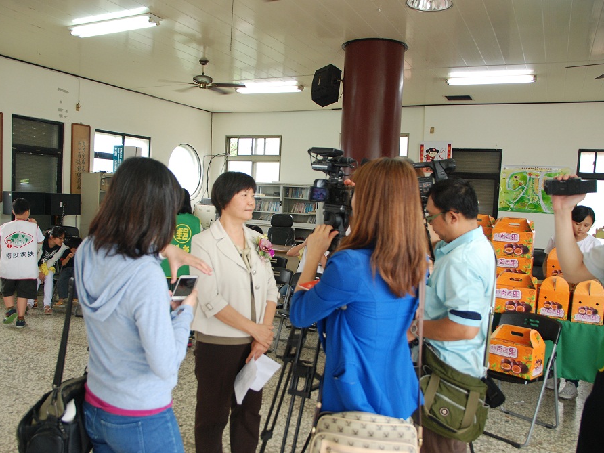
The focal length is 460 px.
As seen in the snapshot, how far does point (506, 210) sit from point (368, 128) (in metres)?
5.17

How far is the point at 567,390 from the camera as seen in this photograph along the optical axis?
152 inches

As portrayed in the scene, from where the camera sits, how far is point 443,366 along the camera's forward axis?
1846mm

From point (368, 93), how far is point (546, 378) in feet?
12.4

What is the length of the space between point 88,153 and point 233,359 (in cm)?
783

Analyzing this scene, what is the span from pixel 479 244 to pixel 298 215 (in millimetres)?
9174

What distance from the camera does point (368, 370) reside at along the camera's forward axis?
1.35m

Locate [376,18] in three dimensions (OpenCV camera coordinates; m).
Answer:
(0.85, -2.36, 5.29)

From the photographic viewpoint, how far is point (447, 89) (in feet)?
28.3

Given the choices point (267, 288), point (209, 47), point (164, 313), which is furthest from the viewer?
point (209, 47)

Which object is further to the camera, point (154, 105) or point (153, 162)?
point (154, 105)

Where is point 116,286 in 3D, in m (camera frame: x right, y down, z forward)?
(-0.48, 0.16, 1.20)

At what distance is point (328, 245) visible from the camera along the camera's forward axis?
156 centimetres

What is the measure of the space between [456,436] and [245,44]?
596 centimetres

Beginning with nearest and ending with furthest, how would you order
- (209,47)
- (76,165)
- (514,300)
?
(514,300) → (209,47) → (76,165)

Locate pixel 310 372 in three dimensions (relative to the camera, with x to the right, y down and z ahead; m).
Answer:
(0.03, 0.56, 1.76)

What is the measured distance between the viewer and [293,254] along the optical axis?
2.79 metres

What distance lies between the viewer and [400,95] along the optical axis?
19.5 ft

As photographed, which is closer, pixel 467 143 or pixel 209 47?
pixel 209 47

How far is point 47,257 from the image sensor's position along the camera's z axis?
607 cm

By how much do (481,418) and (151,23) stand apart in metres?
5.72

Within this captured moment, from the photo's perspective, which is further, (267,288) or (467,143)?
(467,143)

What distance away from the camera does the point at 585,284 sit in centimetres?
350
